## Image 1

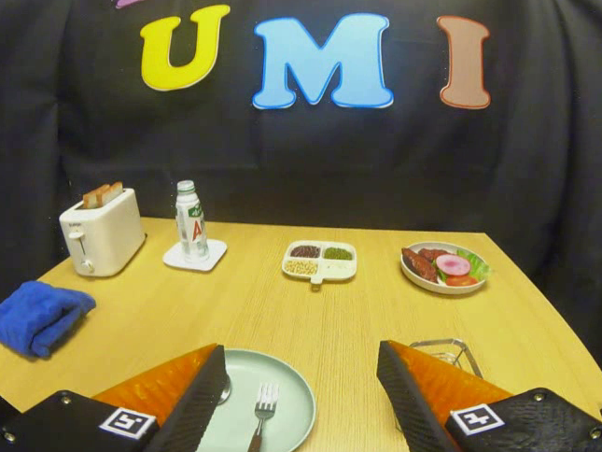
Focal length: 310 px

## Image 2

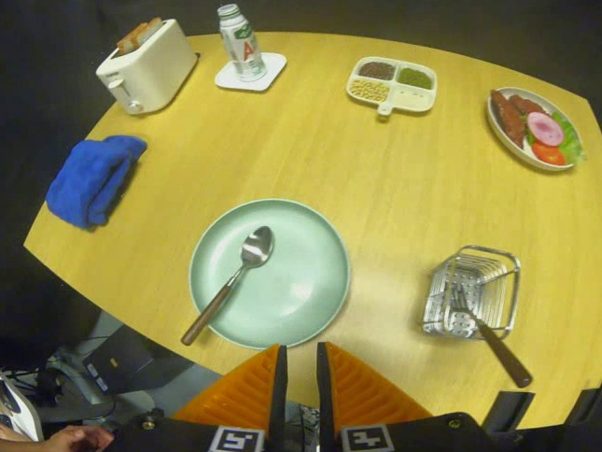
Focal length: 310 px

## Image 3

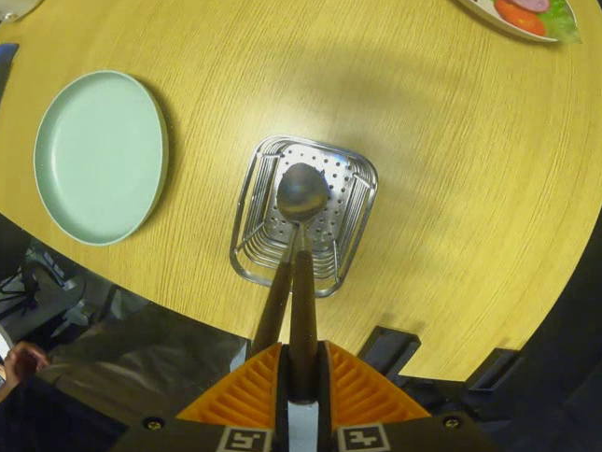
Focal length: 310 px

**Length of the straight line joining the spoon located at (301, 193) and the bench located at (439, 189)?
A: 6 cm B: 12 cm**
B

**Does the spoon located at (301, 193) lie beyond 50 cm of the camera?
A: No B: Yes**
A

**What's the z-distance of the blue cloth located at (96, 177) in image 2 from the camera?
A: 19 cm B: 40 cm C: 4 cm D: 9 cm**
B

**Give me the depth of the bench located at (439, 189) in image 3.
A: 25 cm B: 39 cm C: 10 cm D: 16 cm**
A

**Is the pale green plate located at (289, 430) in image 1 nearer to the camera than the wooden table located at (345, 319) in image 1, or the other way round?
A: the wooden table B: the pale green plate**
B

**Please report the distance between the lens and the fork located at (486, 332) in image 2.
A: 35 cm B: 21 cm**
B

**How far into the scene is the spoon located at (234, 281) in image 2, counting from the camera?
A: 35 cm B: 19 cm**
A

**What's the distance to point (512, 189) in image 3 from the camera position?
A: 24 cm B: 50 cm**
A

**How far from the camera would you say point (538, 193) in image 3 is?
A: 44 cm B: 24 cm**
B

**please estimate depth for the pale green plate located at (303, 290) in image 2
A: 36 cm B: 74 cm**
A

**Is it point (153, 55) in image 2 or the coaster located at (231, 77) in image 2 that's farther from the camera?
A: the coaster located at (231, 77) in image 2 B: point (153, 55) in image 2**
A

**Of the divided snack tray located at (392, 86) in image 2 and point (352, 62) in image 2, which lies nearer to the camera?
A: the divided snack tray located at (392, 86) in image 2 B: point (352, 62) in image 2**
A

